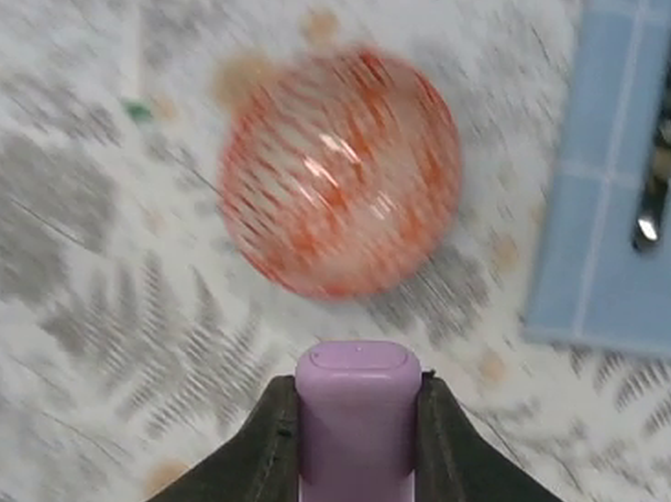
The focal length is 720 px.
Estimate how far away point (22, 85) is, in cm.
45.7
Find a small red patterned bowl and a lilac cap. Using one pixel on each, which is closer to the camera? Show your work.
Small red patterned bowl: at (340, 165), depth: about 38.1 cm
Lilac cap: at (356, 385), depth: about 13.2 cm
Compare the depths: 13.2 < 38.1
Closer to the camera: lilac cap
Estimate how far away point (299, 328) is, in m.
0.391
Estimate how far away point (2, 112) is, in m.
0.460
